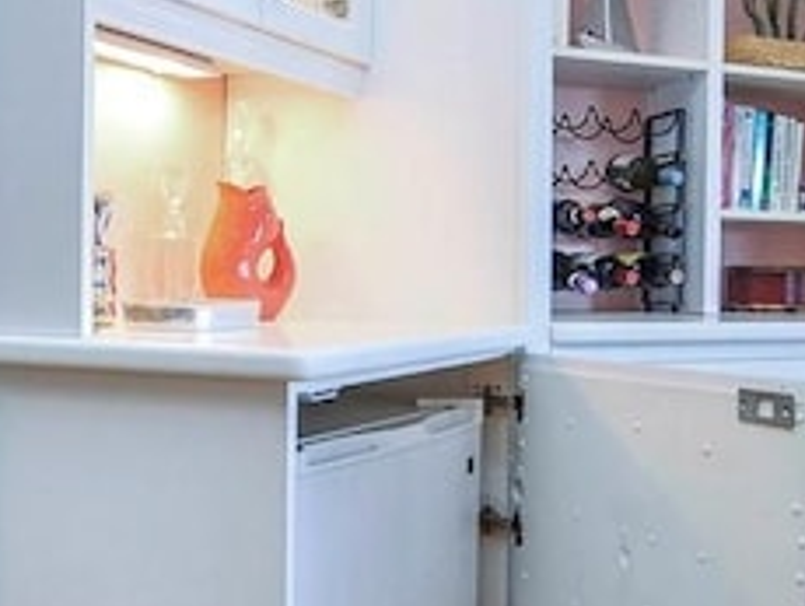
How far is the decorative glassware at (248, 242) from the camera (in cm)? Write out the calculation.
Opposite edges: (261, 183), (261, 321)
Physical size ≈ 23.4 cm
Size in pixels = 321 - 183 = 138 px
Focal length ≈ 1040 px
Distance from the camera = focal length · physical size / size in pixels = 1040 · 23.4 / 138 = 176.3 cm
